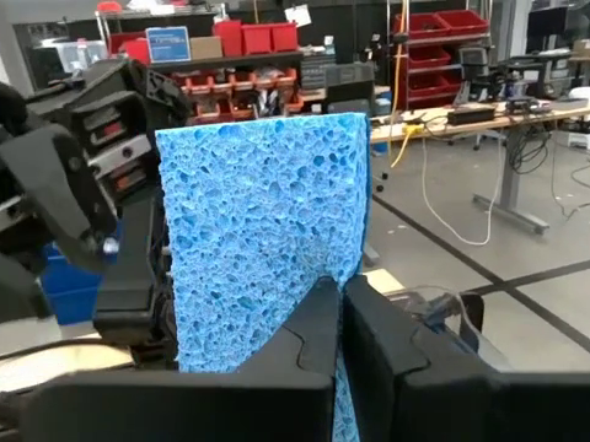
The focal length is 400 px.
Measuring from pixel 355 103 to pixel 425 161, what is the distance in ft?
8.02

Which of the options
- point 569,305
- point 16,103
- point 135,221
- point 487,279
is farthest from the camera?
point 487,279

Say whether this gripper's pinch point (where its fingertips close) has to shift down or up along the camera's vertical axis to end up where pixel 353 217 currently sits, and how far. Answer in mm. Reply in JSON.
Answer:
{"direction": "up", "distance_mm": 20}

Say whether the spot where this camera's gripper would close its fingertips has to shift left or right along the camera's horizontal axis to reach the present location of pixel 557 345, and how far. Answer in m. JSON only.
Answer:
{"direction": "right", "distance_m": 1.106}

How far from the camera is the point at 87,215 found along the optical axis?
182 mm

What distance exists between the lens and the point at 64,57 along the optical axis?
213.0 centimetres

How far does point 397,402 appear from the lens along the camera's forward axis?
6.1cm

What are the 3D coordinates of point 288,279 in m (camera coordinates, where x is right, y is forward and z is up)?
(-0.002, 0.109, -0.016)

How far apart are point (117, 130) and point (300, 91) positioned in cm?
194.1

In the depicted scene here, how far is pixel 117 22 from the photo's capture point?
3456 millimetres

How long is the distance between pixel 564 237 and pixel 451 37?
2992 millimetres

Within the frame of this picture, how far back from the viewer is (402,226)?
2.86 m

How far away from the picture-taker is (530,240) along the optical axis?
2507mm

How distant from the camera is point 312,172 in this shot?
0.10 m

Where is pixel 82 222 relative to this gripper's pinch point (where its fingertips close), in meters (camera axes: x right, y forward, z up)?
(-0.089, 0.037, 0.018)

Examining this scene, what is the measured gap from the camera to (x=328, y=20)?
440.7 cm

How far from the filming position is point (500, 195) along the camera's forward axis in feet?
9.24

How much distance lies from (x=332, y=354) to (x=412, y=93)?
4976 millimetres

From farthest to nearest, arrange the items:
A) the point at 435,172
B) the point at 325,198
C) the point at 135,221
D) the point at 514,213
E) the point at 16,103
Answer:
1. the point at 435,172
2. the point at 514,213
3. the point at 135,221
4. the point at 16,103
5. the point at 325,198

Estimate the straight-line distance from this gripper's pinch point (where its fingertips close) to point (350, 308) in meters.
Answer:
0.02

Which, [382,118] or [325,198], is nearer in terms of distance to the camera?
[325,198]

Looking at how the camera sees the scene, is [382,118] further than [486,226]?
No

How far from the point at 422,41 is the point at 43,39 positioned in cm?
414.0

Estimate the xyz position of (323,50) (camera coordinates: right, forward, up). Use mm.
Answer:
(321, 4400, 1891)

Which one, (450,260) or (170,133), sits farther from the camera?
(450,260)

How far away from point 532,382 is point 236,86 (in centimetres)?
198.0

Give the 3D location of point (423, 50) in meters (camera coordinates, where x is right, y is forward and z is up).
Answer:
(1.492, 4.591, 1.979)
